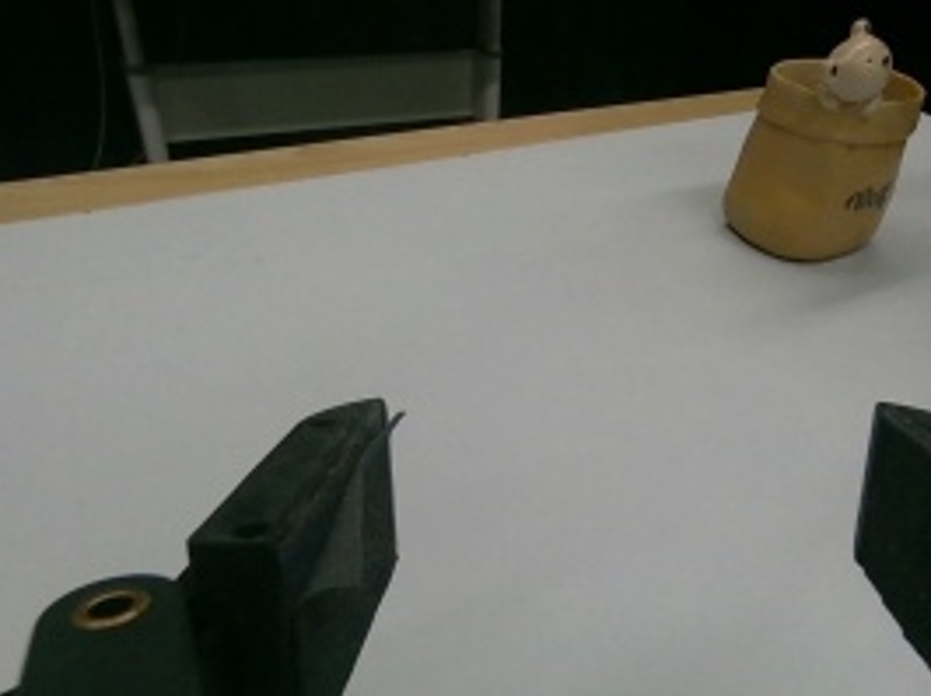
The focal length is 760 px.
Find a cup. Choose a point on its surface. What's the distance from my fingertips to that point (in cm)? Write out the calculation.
Where the fingertips would meet: at (618, 470), depth ≈ 11.4 cm
Cup: at (827, 166), depth ≈ 34.9 cm
Ahead = object depth - fingertip depth = 34.9 - 11.4 = 23.5 cm
Right of the fingertips ≈ 11.7 cm
Down from the fingertips ≈ -12.5 cm
Distance = √(ahead² + right² + down²) = √(23.5² + 11.7² + (-12.5)²) = 29.1 cm
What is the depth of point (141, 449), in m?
0.239
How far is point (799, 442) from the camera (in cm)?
27.2
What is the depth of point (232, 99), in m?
1.558
